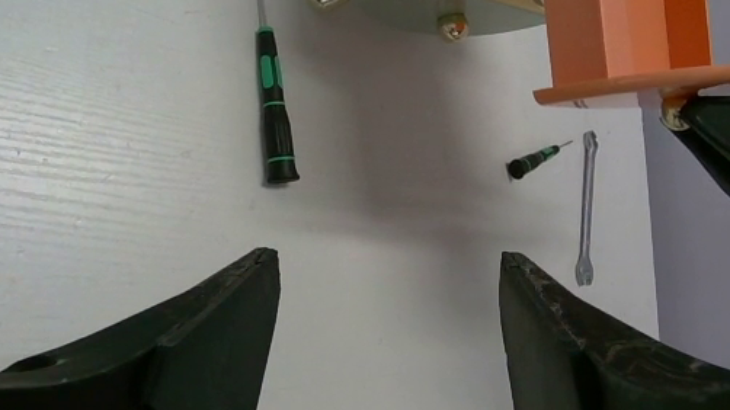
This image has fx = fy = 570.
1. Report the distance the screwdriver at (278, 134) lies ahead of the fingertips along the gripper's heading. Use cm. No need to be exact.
17 centimeters from the fingertips.
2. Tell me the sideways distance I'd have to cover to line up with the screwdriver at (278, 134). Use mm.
It comes to 75 millimeters to the left.
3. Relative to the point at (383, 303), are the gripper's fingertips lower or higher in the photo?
The gripper's fingertips are higher in the photo.
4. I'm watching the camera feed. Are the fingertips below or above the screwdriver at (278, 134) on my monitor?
In the shot, the fingertips are below the screwdriver at (278, 134).
